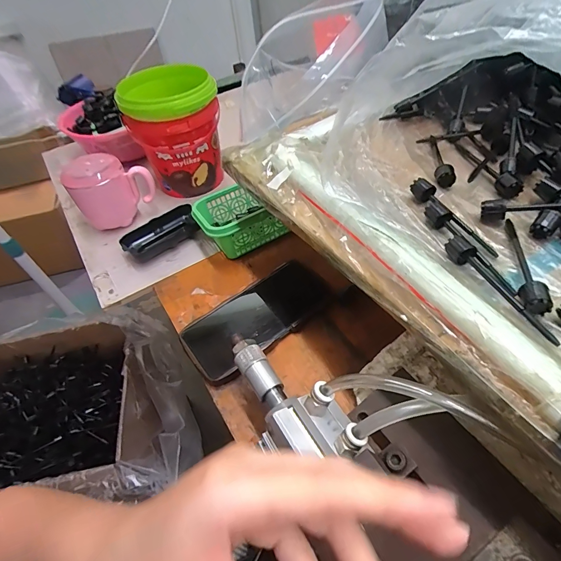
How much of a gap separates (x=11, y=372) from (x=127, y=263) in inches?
20.73

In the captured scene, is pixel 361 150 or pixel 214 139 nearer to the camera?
pixel 361 150

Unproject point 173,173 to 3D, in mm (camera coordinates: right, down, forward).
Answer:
(-164, -163, 532)

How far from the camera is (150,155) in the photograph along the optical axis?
51.0cm

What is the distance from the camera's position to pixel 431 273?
0.213 m

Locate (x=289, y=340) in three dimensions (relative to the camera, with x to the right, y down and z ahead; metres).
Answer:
(0.009, 0.063, 0.368)

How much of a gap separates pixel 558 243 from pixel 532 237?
16 mm

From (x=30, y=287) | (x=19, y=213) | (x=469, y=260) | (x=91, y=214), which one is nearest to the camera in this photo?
(x=469, y=260)

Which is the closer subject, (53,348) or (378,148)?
(378,148)

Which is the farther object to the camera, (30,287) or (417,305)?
(30,287)

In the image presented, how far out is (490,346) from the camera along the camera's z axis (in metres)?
0.182

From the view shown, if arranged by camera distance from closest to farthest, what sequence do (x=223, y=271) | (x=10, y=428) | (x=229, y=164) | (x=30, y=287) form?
1. (x=229, y=164)
2. (x=223, y=271)
3. (x=10, y=428)
4. (x=30, y=287)

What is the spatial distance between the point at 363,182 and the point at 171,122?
29.9 cm

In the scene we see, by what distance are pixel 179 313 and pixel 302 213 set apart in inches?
8.01

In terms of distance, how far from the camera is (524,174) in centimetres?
29.5

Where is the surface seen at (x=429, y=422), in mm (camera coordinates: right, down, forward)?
(106, 101, 248)

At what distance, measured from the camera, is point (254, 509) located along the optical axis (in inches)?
5.05

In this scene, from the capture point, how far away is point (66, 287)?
144.9 cm

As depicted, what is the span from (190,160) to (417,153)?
1.077 feet

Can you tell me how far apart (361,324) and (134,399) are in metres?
0.494

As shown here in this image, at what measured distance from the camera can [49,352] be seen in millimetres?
794

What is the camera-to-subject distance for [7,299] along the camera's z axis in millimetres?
1515

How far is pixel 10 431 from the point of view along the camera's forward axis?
665 millimetres
